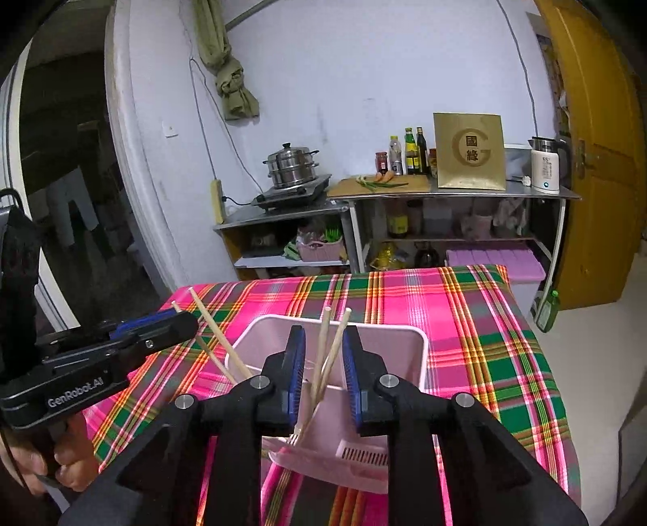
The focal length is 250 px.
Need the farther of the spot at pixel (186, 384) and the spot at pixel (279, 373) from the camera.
spot at pixel (186, 384)
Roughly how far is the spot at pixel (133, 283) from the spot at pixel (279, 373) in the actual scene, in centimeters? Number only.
332.4
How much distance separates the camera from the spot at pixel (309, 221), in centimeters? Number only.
119.6
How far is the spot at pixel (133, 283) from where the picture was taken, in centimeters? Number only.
244.6
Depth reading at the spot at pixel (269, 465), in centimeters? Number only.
20.4
